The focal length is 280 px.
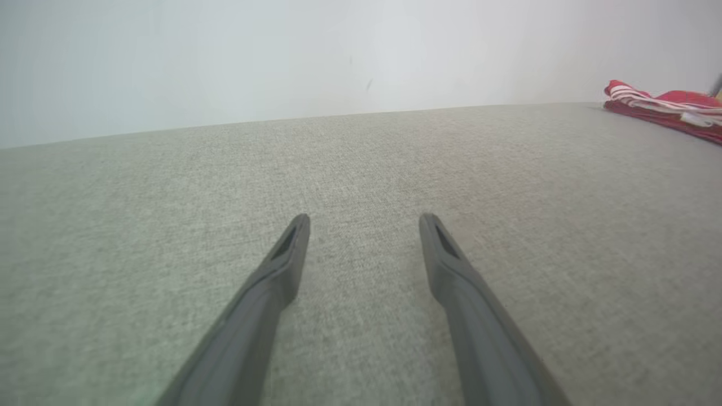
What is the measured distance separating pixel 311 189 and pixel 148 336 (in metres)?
0.088

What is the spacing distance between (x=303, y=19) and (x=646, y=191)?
41.3cm

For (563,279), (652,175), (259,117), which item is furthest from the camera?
(259,117)

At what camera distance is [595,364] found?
77 millimetres

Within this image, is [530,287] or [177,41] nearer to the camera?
[530,287]

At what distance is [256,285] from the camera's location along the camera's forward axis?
2.88 inches

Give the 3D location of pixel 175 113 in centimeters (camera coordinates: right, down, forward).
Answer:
(-25.8, -14.2, 36.9)

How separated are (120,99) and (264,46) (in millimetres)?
199

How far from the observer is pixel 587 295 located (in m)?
0.097

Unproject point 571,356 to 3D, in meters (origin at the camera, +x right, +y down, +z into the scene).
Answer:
(0.063, 0.043, 0.079)

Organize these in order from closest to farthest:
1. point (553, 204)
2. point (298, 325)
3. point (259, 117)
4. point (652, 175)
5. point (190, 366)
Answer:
1. point (190, 366)
2. point (298, 325)
3. point (553, 204)
4. point (652, 175)
5. point (259, 117)

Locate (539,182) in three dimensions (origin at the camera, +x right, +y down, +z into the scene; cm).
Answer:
(10.7, -2.0, 15.9)

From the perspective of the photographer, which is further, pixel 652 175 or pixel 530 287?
pixel 652 175

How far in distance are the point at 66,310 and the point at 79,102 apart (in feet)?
1.301

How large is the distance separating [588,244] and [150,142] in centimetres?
26.4

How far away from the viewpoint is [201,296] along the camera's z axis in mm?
88

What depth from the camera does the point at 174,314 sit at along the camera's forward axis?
0.082m

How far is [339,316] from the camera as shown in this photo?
0.281ft

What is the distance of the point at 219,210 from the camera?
12.3 cm

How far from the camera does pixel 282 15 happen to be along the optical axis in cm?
35.2

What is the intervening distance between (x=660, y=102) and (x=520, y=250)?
37.3 cm

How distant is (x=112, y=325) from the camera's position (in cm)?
7.8
